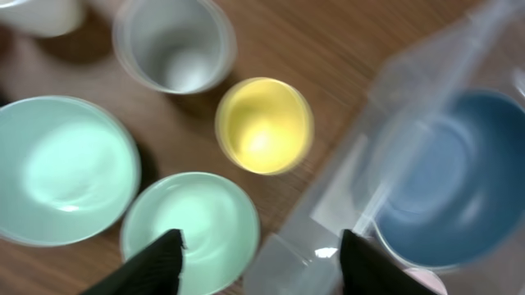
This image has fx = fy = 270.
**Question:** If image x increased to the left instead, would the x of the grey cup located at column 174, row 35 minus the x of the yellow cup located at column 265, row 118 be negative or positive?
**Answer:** Positive.

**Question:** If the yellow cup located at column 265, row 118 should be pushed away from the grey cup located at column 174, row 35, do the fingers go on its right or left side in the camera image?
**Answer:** Left.

